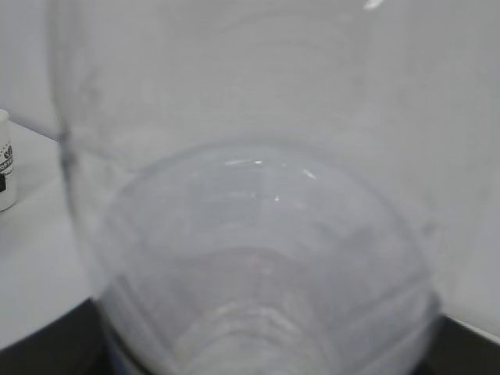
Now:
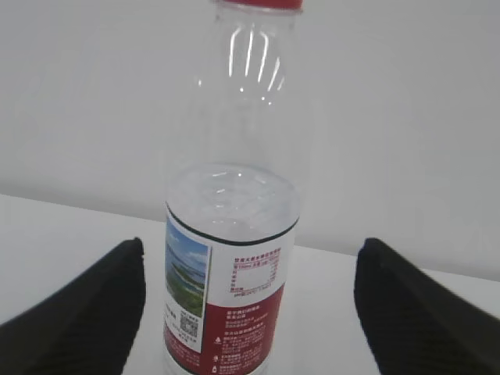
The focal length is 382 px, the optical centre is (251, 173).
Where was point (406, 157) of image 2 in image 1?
out of view
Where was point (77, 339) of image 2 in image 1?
on the gripper
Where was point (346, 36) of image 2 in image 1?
out of view
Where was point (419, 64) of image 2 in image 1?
out of view
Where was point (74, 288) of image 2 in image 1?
on the gripper
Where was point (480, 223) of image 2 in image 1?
out of view
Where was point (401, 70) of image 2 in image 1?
out of view
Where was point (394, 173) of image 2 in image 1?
out of view
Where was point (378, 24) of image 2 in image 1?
out of view
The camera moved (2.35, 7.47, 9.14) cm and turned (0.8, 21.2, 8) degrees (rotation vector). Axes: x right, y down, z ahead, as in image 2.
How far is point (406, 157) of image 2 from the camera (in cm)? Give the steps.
Same point in image 1: out of view, so can't triangulate
Estimated depth ≈ 29.4 cm
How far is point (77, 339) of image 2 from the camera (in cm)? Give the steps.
Same point in image 1: it moves with the camera, so can't triangulate
Estimated depth ≈ 7.4 cm
